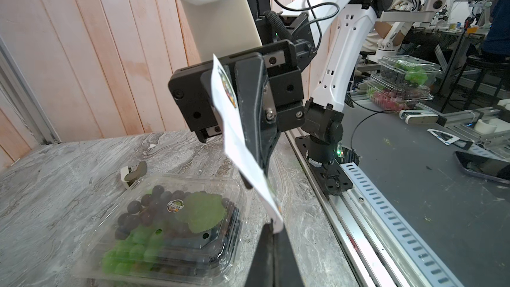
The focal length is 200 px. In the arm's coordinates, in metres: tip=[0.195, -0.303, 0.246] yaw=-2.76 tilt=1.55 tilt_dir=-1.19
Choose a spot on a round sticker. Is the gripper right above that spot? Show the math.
Round sticker: pixel (175, 205)
Where the gripper would land: below the image
Offset right in the image ≈ -0.157 m
Offset up in the image ≈ 0.147 m
Image right, in the arm's axes = (cos(yaw), sin(yaw)) = (cos(-2.76), sin(-2.76)) = (-0.928, -0.372)
Image up, in the arm's axes = (-sin(yaw), cos(yaw)) = (0.372, -0.928)
Move = offset right × image right + offset up × image up = -0.157 × (-0.928, -0.372) + 0.147 × (0.372, -0.928) = (0.200, -0.078) m
New position = tip + move = (0.195, -0.303) + (0.200, -0.078) = (0.395, -0.381) m
Length of the move = √(0.200² + (-0.078)²) = 0.215 m
Lined up (within 0.02 m)? 0.215 ≥ 0.02, so no
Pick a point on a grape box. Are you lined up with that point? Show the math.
Grape box: pixel (168, 224)
Where the gripper would land: below the image
Offset right in the image ≈ -0.159 m
Offset up in the image ≈ 0.122 m
Image right, in the arm's axes = (cos(yaw), sin(yaw)) = (cos(-2.76), sin(-2.76)) = (-0.928, -0.372)
Image up, in the arm's axes = (-sin(yaw), cos(yaw)) = (0.372, -0.928)
Move = offset right × image right + offset up × image up = -0.159 × (-0.928, -0.372) + 0.122 × (0.372, -0.928) = (0.193, -0.054) m
New position = tip + move = (0.195, -0.303) + (0.193, -0.054) = (0.388, -0.357) m
Length of the move = √(0.193² + (-0.054)²) = 0.200 m
Lined up (within 0.02 m)? 0.200 ≥ 0.02, so no
